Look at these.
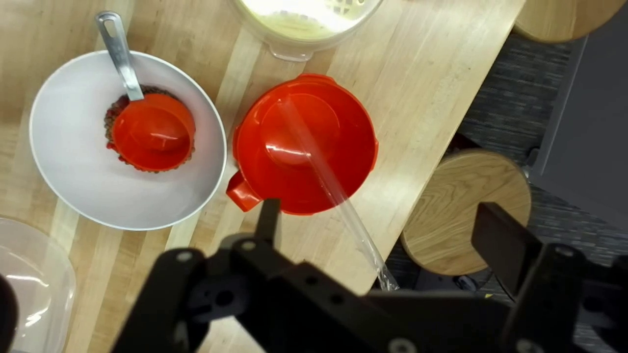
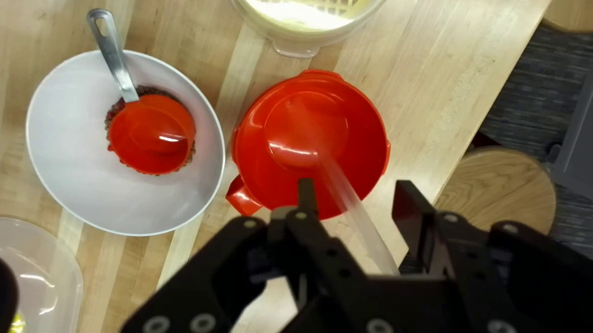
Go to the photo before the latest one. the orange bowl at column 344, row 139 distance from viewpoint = 41 cm
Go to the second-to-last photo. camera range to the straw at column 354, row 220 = 48 cm
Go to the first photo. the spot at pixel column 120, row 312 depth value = 48 cm
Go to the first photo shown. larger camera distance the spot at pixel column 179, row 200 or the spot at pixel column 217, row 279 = the spot at pixel column 179, row 200
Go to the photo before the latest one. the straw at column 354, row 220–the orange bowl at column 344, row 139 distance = 12 cm
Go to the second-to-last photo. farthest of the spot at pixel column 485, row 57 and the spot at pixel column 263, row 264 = the spot at pixel column 485, row 57
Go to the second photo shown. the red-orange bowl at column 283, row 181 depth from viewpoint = 35 cm
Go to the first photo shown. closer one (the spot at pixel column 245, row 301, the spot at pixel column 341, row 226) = the spot at pixel column 245, row 301
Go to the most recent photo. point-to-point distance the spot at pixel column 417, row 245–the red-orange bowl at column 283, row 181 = 22 cm
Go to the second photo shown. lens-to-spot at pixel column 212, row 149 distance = 34 cm
